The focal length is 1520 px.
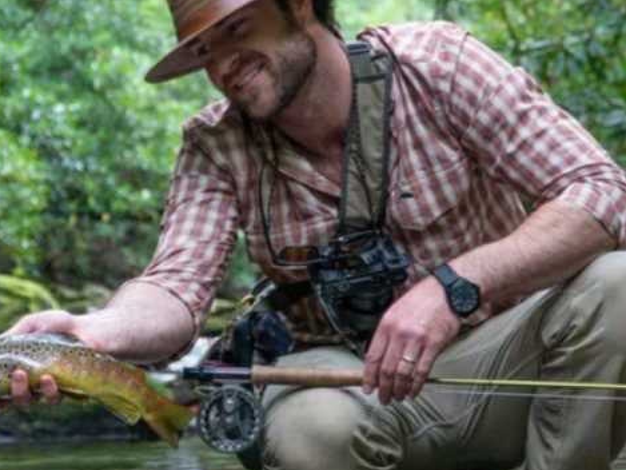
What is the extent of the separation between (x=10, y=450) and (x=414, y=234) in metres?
4.31

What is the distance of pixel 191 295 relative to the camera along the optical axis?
4.05 metres

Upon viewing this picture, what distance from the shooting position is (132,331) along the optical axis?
12.4ft

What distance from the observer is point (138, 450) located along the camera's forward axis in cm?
741

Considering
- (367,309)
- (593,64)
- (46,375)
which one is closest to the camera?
(46,375)

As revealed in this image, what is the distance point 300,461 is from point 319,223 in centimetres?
63

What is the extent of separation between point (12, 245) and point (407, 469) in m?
9.36

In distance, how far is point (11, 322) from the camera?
9947mm

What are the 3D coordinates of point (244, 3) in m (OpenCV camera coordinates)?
(-0.17, -0.58, 3.84)

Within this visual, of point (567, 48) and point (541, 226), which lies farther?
point (567, 48)

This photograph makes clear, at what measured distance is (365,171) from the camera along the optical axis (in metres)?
4.04

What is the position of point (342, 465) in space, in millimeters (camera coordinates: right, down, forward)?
(75, 583, 3879)

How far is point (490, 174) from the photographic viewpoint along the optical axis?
402 centimetres

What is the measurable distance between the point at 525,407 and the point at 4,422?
5625 millimetres

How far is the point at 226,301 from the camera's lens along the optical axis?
13.4 m

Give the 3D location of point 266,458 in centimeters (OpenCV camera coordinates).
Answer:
(-12, 59, 404)

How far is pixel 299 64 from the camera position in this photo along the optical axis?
12.9ft

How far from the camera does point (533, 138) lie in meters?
3.86

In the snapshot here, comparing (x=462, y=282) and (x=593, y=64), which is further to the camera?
(x=593, y=64)

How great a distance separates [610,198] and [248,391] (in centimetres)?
102

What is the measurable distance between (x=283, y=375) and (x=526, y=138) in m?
0.86

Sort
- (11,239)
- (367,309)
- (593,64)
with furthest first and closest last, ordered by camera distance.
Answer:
(11,239) → (593,64) → (367,309)
